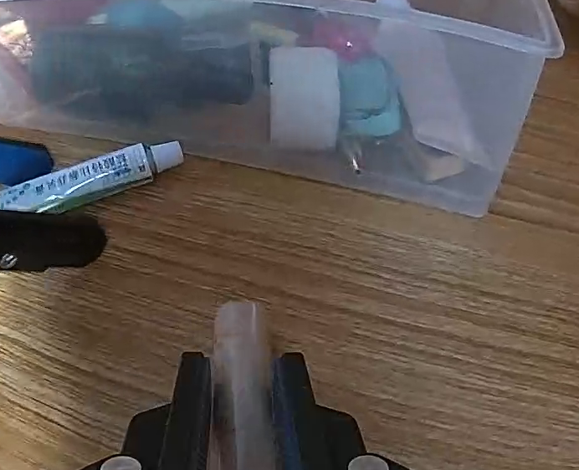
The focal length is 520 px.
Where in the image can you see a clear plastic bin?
[246,0]

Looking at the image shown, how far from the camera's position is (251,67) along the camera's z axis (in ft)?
0.531

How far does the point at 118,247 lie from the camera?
0.174 meters

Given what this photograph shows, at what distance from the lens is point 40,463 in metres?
0.120

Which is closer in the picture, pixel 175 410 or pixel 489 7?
pixel 175 410

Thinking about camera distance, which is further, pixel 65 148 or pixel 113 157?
pixel 65 148

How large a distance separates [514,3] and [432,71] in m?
0.084

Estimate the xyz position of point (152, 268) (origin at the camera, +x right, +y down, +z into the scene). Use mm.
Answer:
(-45, 11, 167)

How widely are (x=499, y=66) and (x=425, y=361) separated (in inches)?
3.44

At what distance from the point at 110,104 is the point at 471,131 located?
0.136m

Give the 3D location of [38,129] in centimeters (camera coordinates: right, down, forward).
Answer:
(-11.6, -5.0, 21.8)

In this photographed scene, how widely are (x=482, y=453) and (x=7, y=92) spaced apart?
23.3cm

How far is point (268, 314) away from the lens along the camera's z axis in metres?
0.155

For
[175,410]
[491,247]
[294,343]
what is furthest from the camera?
[491,247]

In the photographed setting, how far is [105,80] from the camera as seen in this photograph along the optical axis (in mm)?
183

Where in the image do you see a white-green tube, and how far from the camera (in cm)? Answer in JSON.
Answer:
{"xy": [95, 178], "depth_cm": 18.0}

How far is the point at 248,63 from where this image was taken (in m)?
0.161

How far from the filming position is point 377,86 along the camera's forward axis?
0.154 m

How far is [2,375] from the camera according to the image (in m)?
0.138
